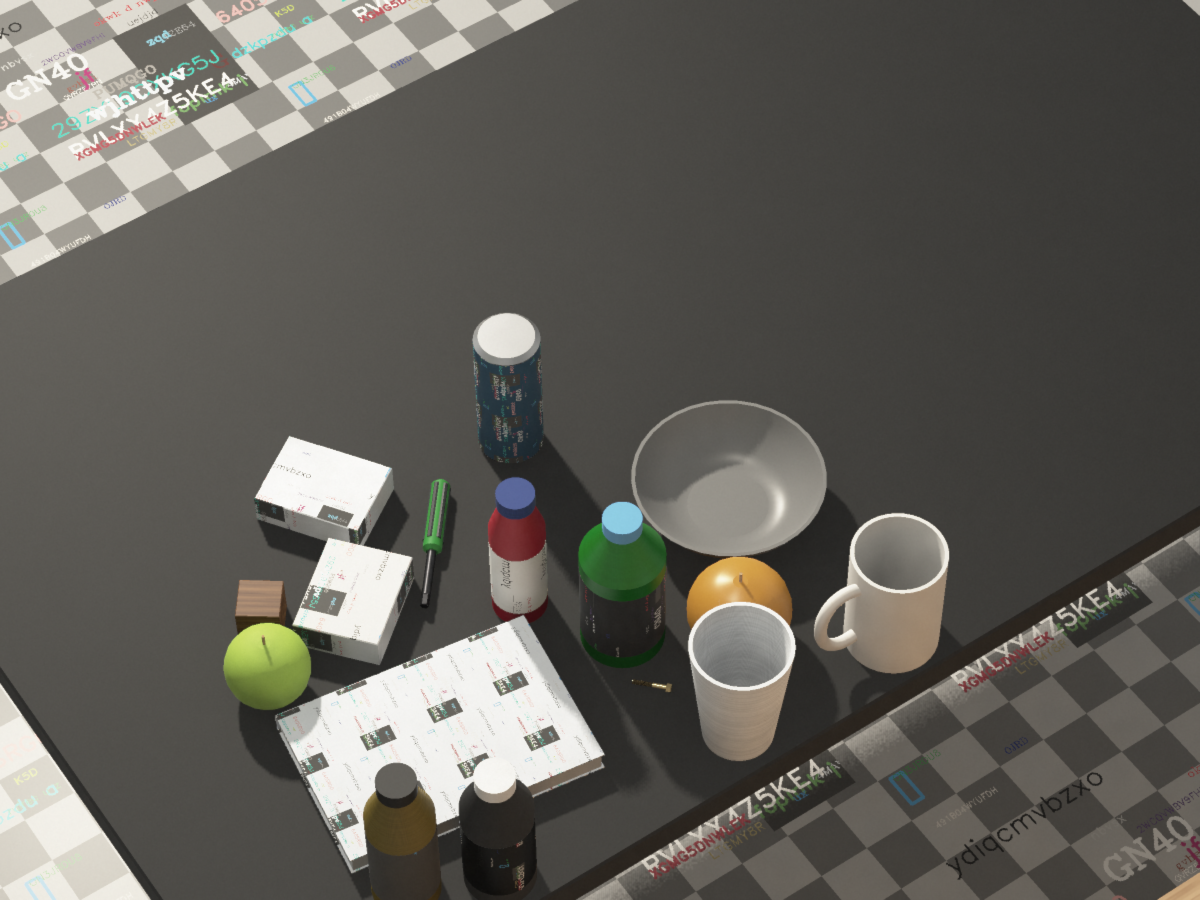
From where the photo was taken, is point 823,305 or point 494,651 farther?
point 823,305

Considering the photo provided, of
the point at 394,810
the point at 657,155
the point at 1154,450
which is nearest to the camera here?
the point at 394,810

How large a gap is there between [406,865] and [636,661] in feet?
0.931

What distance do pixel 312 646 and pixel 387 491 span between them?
0.506 feet

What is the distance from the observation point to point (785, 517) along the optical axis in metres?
2.753

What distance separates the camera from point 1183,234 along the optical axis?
294.3 cm

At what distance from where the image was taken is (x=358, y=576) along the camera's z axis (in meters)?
2.697

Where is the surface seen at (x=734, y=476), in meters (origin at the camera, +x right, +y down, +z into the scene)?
(0.108, 0.021, 2.785)

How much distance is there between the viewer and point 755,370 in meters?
2.856

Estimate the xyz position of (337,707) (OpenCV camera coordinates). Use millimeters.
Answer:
(-199, 195, 2635)

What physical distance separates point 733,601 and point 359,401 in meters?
0.397

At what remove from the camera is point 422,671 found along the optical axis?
2.655 metres

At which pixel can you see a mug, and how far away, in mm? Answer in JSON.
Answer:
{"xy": [890, 595], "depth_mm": 2592}

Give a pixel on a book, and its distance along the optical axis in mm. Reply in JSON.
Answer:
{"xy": [440, 730], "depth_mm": 2622}

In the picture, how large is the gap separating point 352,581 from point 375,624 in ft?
0.148

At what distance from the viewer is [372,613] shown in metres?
2.676

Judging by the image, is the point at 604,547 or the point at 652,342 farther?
the point at 652,342

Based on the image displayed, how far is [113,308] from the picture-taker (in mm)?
2901

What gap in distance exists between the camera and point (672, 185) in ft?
9.780
